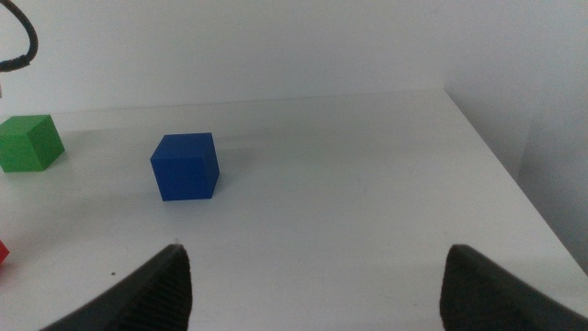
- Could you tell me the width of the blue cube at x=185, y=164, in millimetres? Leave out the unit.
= 67
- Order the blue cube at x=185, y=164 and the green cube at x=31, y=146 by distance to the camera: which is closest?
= blue cube
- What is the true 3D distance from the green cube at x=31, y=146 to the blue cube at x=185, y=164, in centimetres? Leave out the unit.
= 21.4
